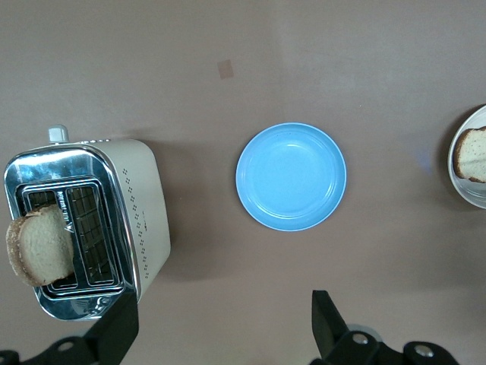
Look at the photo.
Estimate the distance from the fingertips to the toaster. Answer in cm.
28.1

